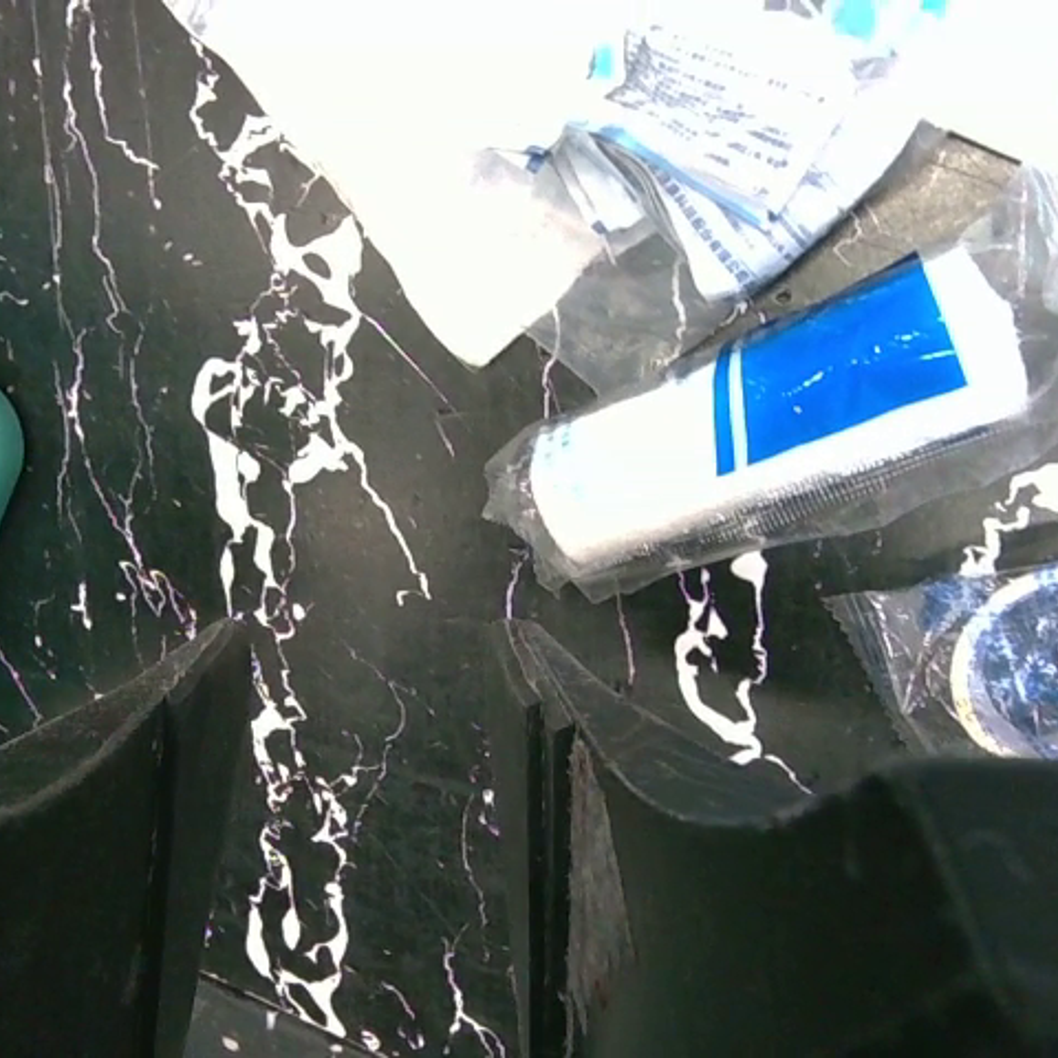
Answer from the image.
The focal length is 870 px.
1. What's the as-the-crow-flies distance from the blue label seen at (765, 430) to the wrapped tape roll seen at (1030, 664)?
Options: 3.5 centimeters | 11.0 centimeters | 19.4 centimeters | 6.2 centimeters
6.2 centimeters
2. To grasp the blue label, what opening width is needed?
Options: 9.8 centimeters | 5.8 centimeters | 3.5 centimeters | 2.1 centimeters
2.1 centimeters
